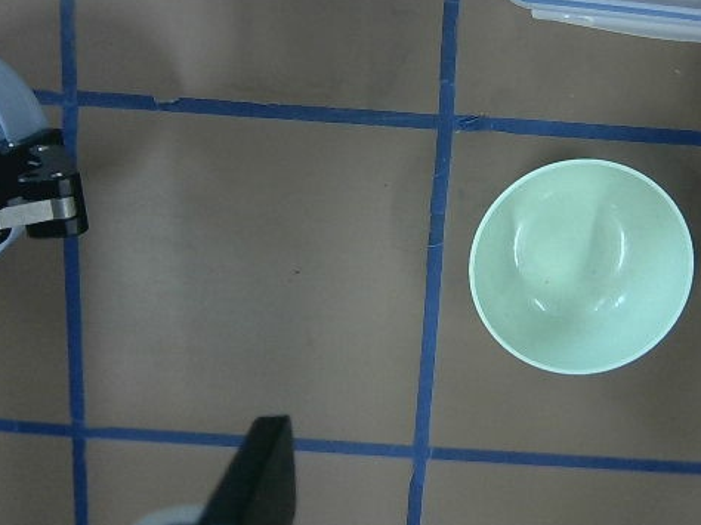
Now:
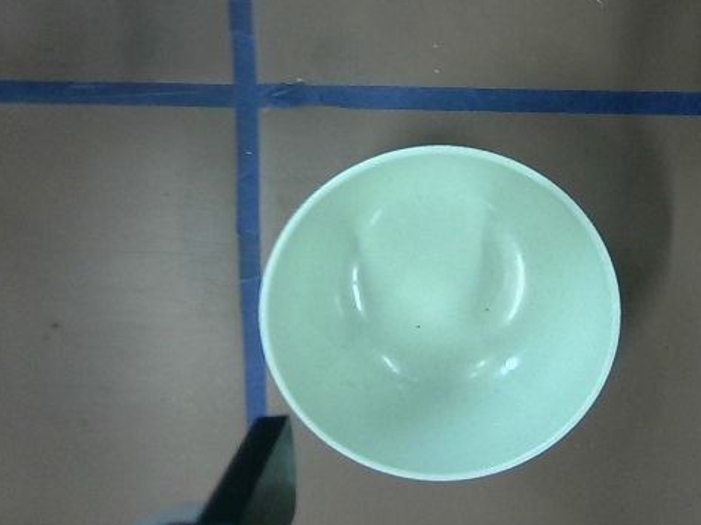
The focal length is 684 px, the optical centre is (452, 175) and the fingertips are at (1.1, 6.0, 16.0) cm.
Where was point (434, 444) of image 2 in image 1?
[564, 352]
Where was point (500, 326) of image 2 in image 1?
[603, 282]
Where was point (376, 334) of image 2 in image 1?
[523, 285]
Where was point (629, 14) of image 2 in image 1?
[697, 81]
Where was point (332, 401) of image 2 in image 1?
[502, 323]
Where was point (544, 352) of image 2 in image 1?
[637, 297]
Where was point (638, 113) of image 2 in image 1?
[699, 145]
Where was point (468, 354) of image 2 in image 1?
[580, 300]
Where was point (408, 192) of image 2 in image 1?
[551, 190]
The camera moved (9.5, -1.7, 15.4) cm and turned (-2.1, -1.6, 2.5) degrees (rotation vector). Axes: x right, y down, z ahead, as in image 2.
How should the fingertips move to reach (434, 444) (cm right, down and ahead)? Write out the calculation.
Same point in image 1: (564, 352)
Lens distortion: small
With the camera's turn undone = (564, 352) rotated by (2.1, 1.6, -2.5) degrees = (590, 321)
Parallax in x = 590 - 434 = 156 px
Pixels from centre = 590 - 452 = 138 px
Depth = (focal length * move right - pixels from centre * move ahead) / parallax = (684 * 9.5 - 138 * 15.4) / 156 = (6498 - 2125.2) / 156 = 4372.8 / 156 = 28.0 cm
Right of the camera = (x - centre x) * depth / focal length = (434 - 452) * 28.0 / 684 = -0.7 cm
Down from the camera = (y - centre y) * depth / focal length = (444 - 175) * 28.0 / 684 = 11.0 cm
Offset = (right, down, depth) - fingertips = (-0.7, 11.0, 28.0) - (1.1, 6.0, 16.0) = (-1.8, 5.0, 12.0) cm
Would closing now pinch that exact spot? no
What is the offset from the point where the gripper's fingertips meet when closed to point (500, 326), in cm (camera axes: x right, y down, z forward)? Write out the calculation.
Same point in image 1: (603, 282)
Lens distortion: small
With the camera's turn undone = (603, 282) rotated by (2.1, 1.6, -2.5) degrees = (626, 250)
Parallax in x = 626 - 500 = 126 px
Pixels from centre = 626 - 452 = 174 px
Depth = (focal length * move right - pixels from centre * move ahead) / parallax = (684 * 9.5 - 174 * 15.4) / 126 = (6498 - 2679.6) / 126 = 3818.4 / 126 = 30.3 cm
Right of the camera = (x - centre x) * depth / focal length = (500 - 452) * 30.3 / 684 = 2.1 cm
Down from the camera = (y - centre y) * depth / focal length = (326 - 175) * 30.3 / 684 = 6.7 cm
Offset = (right, down, depth) - fingertips = (2.1, 6.7, 30.3) - (1.1, 6.0, 16.0) = (1.0, 0.7, 14.3) cm
Would closing now pinch that exact spot? no
